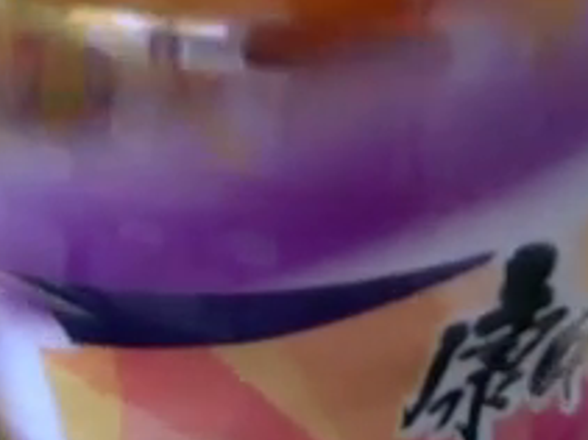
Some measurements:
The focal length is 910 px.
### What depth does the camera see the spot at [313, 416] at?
Approximately 6.3 centimetres

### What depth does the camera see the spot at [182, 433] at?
Approximately 6.3 centimetres

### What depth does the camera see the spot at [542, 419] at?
Approximately 6.8 centimetres

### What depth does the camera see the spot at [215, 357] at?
Approximately 6.0 centimetres

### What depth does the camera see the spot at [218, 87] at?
Approximately 5.2 centimetres

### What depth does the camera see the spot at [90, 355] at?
Approximately 6.2 centimetres

